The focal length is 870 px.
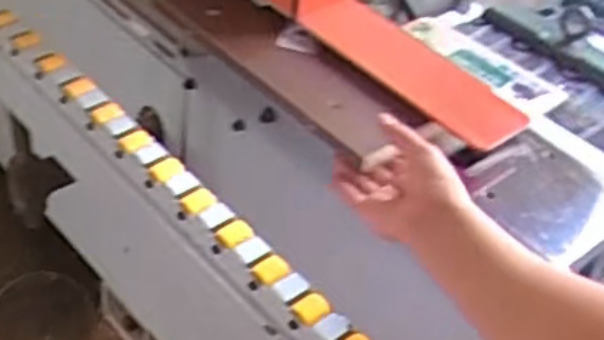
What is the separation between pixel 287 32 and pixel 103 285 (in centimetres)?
90.6

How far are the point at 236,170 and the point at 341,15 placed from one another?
0.251 metres

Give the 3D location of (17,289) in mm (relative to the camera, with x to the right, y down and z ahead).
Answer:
(-549, 231, 1656)

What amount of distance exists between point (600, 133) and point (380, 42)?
0.255 metres

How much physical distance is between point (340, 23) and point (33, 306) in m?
0.986

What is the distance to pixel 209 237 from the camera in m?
0.744

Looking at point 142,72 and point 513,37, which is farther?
point 142,72

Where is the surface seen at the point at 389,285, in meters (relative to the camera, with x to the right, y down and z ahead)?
(0.100, 0.132, 1.008)

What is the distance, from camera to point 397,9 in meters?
1.094

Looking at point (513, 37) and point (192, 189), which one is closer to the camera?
point (192, 189)

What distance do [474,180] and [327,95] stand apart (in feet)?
0.531

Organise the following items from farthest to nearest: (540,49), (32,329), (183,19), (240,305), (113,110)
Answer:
(32,329) → (540,49) → (183,19) → (113,110) → (240,305)

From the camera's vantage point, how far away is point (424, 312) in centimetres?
103.1

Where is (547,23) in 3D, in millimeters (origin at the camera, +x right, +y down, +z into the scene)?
(290, -173, 1056)

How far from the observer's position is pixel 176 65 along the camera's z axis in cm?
113.0

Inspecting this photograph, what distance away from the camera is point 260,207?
106.6 cm

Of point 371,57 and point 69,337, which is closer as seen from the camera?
point 371,57

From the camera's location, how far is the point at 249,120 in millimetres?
1036

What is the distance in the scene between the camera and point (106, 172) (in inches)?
33.61

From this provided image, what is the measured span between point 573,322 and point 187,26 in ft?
1.791

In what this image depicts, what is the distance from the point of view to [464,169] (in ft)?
2.766

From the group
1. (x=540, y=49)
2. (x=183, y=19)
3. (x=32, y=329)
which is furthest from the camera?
(x=32, y=329)

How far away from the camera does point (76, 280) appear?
169.8cm
